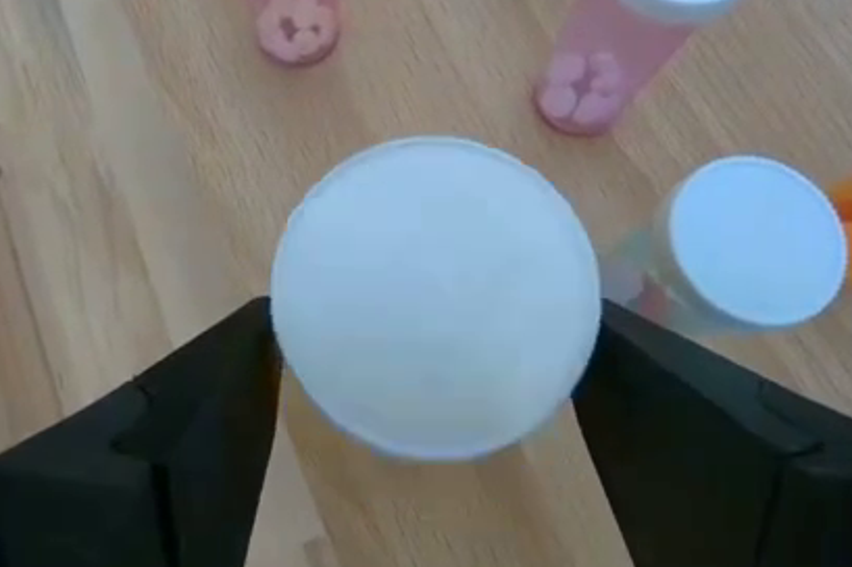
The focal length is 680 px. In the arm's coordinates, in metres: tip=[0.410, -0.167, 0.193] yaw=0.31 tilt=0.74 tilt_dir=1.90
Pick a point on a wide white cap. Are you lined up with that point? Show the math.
Wide white cap: at (436, 294)
Where the gripper would land if it went straight down: (428, 322)
Error right in the picture ~ -0.001 m
Error up in the picture ~ -0.002 m
Picture right, in the arm's axes = (cos(yaw), sin(yaw)) = (cos(0.31), sin(0.31)) = (0.952, 0.305)
Picture up, in the arm's axes = (-sin(yaw), cos(yaw)) = (-0.305, 0.952)
Move = error right * picture right + error up * picture up = -0.001 * (0.952, 0.305) + (-0.002) * (-0.305, 0.952) = (0.000, -0.002) m
Goal = tip + move = (0.410, -0.167) + (0.000, -0.002) = (0.410, -0.169) m
Length of the move = sqrt(0.000**2 + (-0.002)**2) = 0.002 m
Lined up (within 0.02 m)? 0.002 < 0.02, so yes
